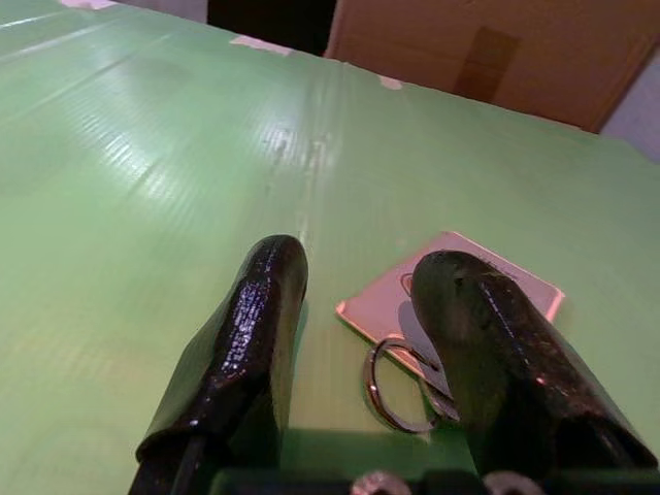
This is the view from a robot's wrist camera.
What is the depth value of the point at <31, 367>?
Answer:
3.6 inches
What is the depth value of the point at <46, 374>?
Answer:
3.5 inches
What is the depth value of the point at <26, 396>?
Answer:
3.4 inches
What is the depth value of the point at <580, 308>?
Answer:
6.8 inches
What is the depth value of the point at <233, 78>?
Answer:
11.8 inches
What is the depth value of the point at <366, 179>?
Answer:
8.5 inches
